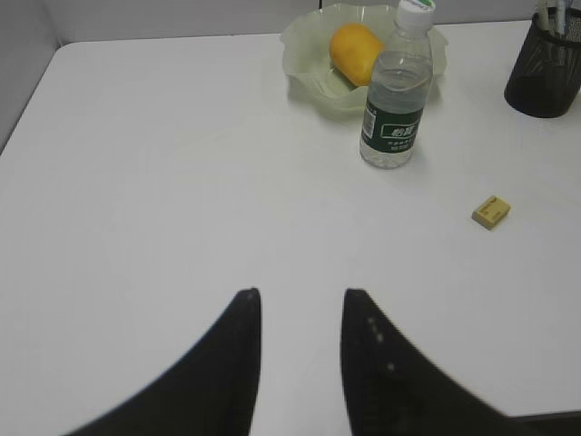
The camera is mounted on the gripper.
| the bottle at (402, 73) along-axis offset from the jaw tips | 32.8 cm |
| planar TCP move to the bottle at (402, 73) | 9.8 cm right; 3.9 cm up |
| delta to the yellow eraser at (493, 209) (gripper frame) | 19.3 cm right; 8.7 cm down; 30.8 cm forward |
